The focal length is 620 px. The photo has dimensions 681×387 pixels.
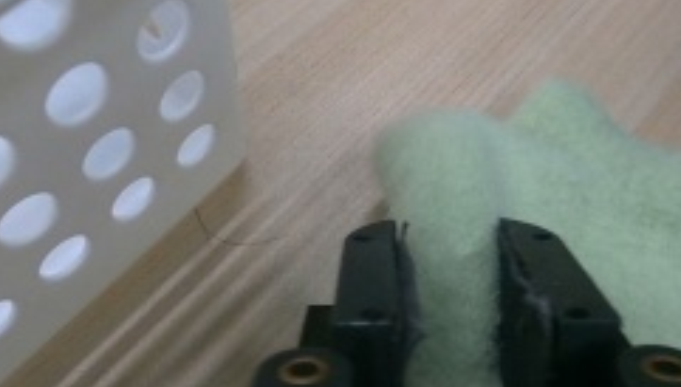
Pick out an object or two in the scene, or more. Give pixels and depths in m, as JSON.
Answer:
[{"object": "mitten", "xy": [673, 258], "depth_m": 0.096}]

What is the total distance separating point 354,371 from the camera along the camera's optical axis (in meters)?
0.07

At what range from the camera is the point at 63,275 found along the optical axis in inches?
4.31

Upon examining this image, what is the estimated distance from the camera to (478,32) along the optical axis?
164 millimetres

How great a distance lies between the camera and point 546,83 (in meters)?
0.15

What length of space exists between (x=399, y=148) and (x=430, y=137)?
1.1 centimetres

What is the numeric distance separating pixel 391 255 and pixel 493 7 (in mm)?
108

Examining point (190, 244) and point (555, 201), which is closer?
point (555, 201)

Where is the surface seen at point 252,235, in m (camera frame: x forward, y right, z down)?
(0.134, -0.018, 0.009)

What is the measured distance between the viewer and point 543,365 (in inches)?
2.76

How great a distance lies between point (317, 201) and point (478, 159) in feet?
0.15

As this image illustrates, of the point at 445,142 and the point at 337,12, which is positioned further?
the point at 337,12

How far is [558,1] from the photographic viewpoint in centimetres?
17.1

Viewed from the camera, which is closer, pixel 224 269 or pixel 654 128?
pixel 224 269

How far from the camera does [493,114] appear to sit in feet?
0.50

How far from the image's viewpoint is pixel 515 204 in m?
0.10

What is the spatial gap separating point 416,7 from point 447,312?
0.10m

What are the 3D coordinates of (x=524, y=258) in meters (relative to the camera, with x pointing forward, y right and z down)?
(0.082, 0.025, 0.009)
